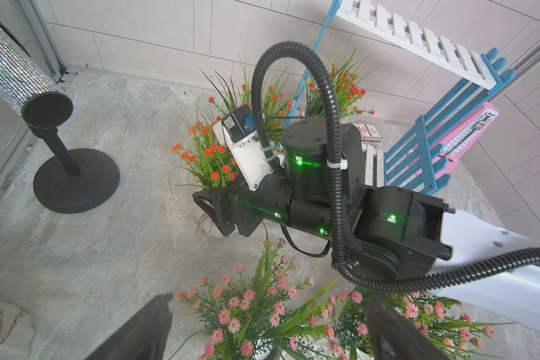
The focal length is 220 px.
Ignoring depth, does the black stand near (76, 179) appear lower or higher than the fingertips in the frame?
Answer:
higher
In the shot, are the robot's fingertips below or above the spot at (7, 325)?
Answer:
above
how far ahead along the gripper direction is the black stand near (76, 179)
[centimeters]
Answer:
25.2
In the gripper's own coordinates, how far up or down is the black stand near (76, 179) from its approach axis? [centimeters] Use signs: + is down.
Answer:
8.4
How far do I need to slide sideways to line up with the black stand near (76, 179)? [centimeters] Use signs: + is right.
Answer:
-31.0
